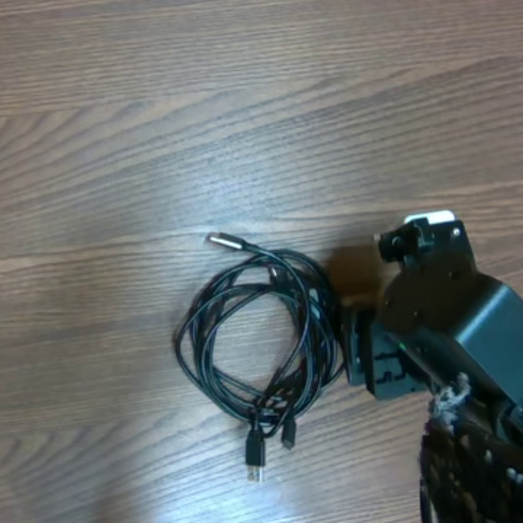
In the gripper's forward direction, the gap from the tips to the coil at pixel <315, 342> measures 287 mm.
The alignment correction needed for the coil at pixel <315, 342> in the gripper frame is 107 mm to the right and 185 mm down.
